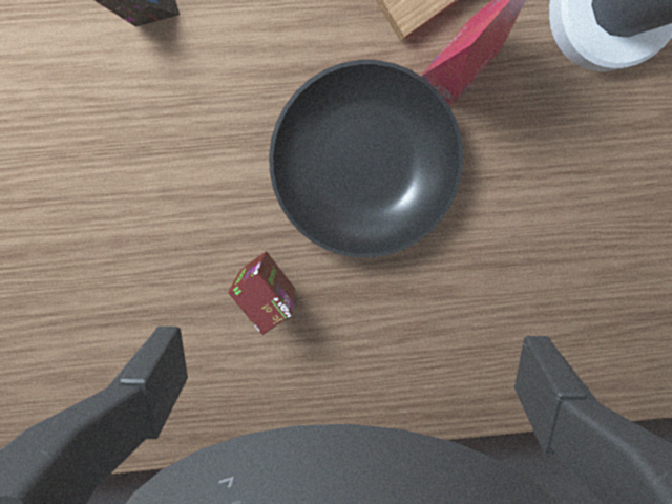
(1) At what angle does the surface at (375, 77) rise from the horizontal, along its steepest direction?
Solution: 50 deg
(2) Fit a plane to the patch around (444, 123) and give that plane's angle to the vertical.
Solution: 35 deg
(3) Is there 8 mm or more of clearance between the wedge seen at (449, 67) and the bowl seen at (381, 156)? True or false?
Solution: False
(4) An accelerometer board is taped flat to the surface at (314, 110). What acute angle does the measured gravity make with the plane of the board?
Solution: 50 deg
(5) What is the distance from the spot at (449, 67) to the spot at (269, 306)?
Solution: 191 mm
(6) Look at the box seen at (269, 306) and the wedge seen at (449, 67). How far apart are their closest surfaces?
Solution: 177 mm
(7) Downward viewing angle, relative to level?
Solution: 77 deg
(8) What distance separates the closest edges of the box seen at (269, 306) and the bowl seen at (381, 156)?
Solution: 34 mm
